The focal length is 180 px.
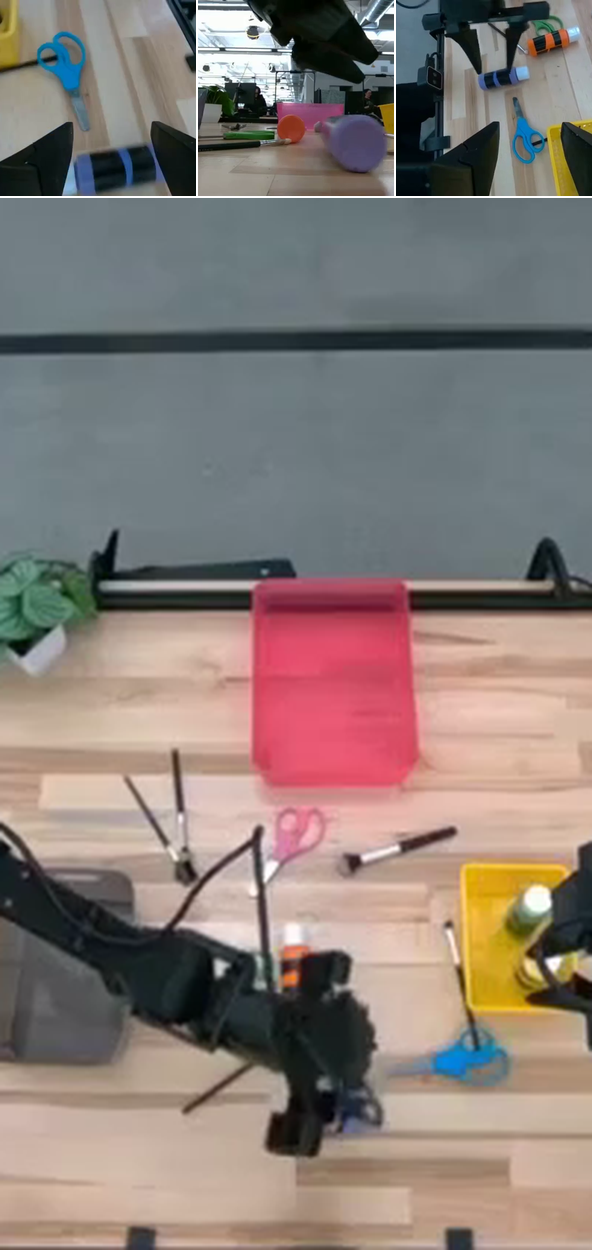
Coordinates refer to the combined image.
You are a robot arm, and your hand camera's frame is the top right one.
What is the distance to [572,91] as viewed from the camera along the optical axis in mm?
312

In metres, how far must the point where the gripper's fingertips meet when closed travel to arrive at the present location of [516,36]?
0.178

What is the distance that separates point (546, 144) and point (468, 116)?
0.551 ft

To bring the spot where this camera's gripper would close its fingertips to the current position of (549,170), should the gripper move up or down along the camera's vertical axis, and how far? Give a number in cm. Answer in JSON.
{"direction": "down", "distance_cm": 10.3}

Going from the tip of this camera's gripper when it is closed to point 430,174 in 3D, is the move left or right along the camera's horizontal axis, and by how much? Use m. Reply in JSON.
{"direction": "left", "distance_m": 0.036}

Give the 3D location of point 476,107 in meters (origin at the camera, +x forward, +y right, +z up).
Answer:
(0.375, -0.034, -0.020)

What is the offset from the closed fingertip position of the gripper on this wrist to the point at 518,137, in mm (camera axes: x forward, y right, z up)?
(216, 22, -54)

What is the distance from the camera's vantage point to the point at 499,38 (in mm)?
411

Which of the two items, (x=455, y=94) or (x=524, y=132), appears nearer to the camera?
(x=524, y=132)

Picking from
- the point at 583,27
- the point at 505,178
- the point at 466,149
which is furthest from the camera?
the point at 583,27

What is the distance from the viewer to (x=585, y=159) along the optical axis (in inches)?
2.86

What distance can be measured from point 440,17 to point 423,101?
47.8cm

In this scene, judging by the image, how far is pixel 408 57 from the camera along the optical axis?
1.743 m

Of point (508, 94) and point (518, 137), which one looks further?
point (508, 94)

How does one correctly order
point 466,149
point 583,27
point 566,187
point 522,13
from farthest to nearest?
point 583,27, point 566,187, point 522,13, point 466,149

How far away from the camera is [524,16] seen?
22.3 cm

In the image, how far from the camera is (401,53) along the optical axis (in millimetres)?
1799

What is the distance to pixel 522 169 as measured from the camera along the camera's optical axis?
0.303 metres

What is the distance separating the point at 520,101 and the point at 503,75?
62 mm

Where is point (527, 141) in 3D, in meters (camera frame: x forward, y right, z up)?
(0.303, 0.060, -0.075)

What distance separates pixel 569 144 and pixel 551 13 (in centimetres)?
37.3

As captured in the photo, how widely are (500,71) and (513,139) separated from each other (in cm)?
13.3

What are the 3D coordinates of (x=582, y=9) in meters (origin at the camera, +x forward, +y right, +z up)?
(0.356, 0.188, 0.189)

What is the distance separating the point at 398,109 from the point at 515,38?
60.3cm

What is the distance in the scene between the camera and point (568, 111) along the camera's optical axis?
0.303m

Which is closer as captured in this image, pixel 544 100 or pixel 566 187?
pixel 566 187

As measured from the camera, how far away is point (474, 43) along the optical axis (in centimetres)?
29.3
